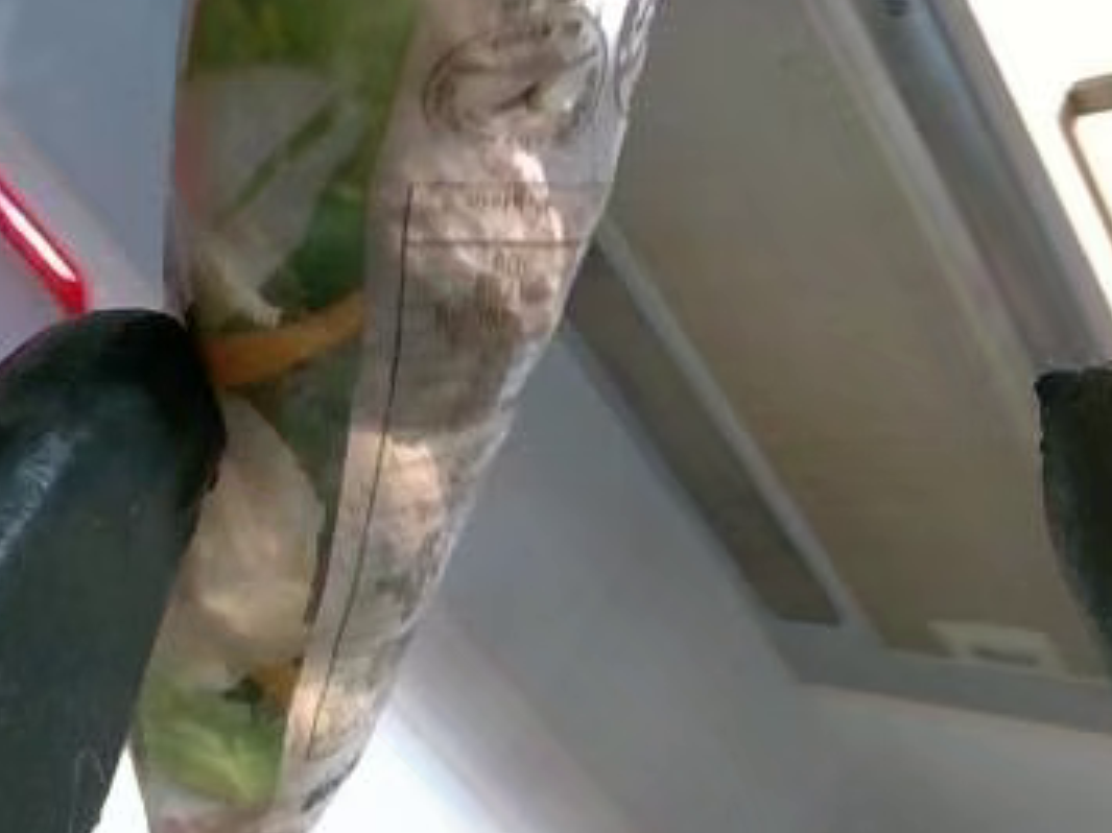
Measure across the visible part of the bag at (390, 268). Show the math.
True size: about 2.8 cm
Opposite edges: (172, 211), (563, 313)
Apparent size = sqrt((563 - 172)^2 + (313 - 211)^2) = 404 px
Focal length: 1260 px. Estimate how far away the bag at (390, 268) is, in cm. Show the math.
Depth = focal length * true size / apparent size = 1260 * 2.8 / 404 = 8.7 cm
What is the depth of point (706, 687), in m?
0.81
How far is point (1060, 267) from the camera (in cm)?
55.9
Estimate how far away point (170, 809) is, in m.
0.12
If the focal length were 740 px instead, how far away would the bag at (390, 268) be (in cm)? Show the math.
Depth = focal length * true size / apparent size = 740 * 2.8 / 404 = 5.1 cm
